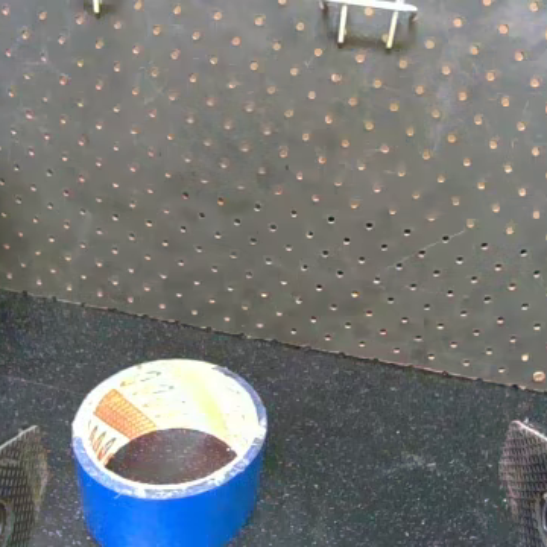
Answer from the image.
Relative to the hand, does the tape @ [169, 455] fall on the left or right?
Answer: left
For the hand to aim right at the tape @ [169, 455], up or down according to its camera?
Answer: down
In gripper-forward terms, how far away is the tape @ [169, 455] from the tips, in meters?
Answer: 0.12 meters
